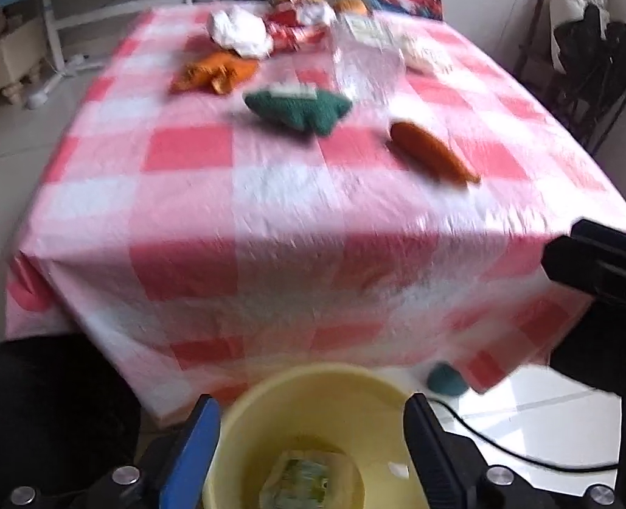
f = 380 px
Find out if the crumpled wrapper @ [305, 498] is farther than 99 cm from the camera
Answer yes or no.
No.
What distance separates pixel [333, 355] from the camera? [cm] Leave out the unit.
34.4
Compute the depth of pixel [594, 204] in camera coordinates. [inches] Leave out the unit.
10.4
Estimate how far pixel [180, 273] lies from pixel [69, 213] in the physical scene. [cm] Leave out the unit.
7.8
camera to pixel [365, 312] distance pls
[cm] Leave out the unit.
27.7
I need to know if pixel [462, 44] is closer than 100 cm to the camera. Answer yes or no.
Yes.
